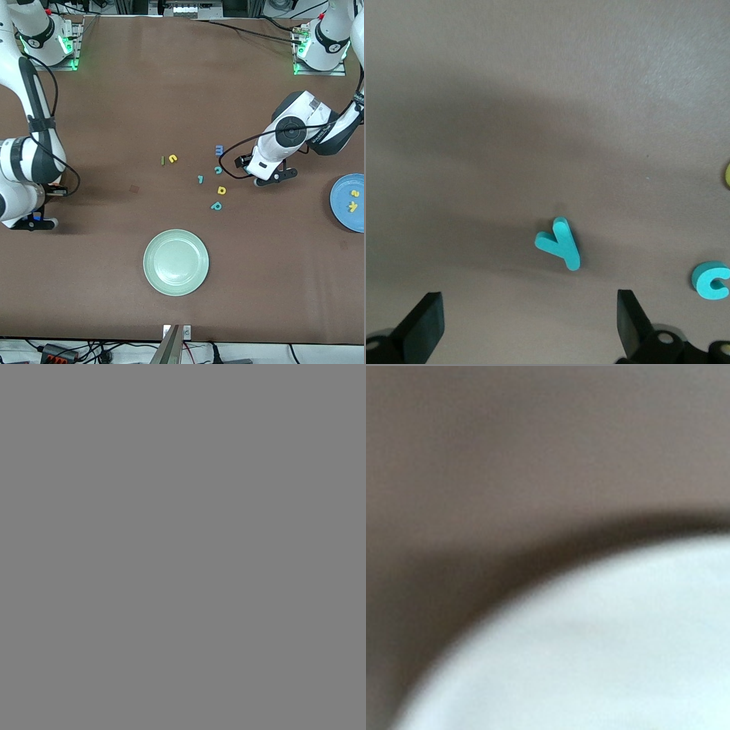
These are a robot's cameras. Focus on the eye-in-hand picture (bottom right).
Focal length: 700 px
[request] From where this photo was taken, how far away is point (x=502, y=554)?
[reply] roughly 21.3 centimetres
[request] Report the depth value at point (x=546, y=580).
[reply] roughly 22.1 centimetres
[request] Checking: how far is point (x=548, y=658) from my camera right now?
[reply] roughly 22.9 centimetres
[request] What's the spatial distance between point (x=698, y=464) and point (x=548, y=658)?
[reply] roughly 7.5 centimetres
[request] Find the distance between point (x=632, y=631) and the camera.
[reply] roughly 23.0 centimetres
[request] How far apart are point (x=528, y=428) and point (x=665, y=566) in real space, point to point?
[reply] roughly 5.9 centimetres
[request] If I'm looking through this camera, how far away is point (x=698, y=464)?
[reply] roughly 21.0 centimetres
